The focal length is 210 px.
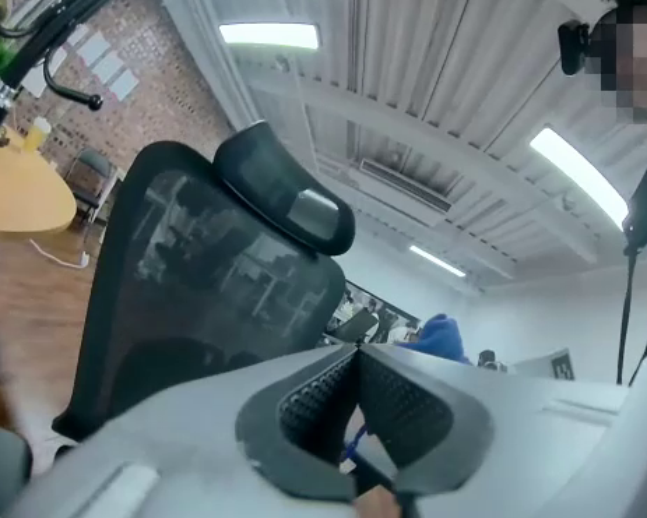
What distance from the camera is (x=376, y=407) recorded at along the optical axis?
9.2 centimetres

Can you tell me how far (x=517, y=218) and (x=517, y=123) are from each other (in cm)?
143.8

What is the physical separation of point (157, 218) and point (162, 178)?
0.059 metres

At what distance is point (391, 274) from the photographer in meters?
4.198

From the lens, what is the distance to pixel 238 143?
31.4cm

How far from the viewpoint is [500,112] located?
45.71 inches

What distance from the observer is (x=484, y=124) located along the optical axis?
4.524 feet

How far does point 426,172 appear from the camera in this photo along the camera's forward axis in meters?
2.431

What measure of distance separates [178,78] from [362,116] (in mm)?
2452

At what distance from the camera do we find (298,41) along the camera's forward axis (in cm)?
113.2

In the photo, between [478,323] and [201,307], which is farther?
[478,323]

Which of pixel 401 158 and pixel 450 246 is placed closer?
pixel 401 158

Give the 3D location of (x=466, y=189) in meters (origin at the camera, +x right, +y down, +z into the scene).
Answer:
(1.838, -0.884, 2.256)

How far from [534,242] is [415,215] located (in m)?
1.882

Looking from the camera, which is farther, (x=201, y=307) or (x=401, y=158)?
(x=401, y=158)

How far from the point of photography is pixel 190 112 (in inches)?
92.20

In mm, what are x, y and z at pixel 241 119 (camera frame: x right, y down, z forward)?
(-1439, -2278, 3000)

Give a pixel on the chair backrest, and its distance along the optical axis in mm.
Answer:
(186, 271), 306 mm
